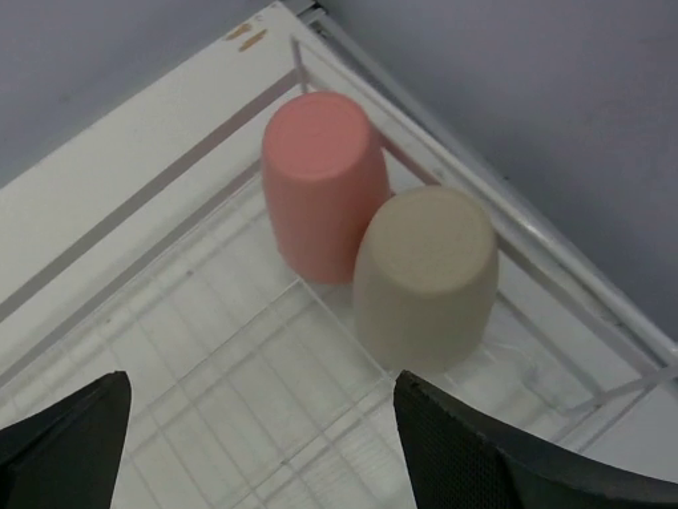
Would pushing the cream tumbler near (x=426, y=282) toward the pink tumbler near (x=322, y=153) send it rightward in this image?
No
From this camera angle, which side of the cream tumbler near (x=426, y=282) should you avoid searching to find the pink tumbler near (x=322, y=153): right or left?
Right
